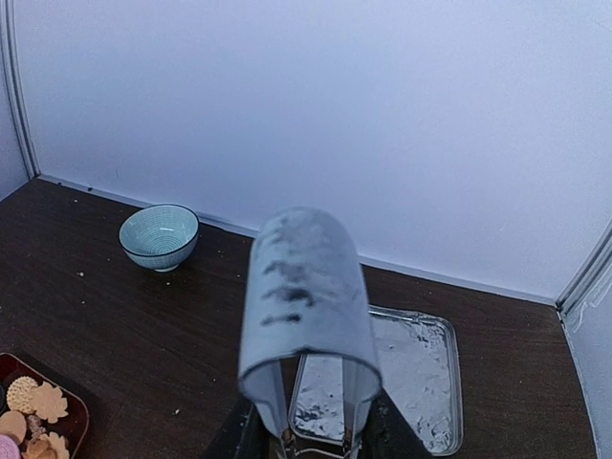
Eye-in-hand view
axial distance tip to the dark red tray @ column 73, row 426 (inches): 2
gripper line to the dark red tray, vertical (wrist cam) (inches; positive means down): 7
the dark red tray L/R of the jaws: left
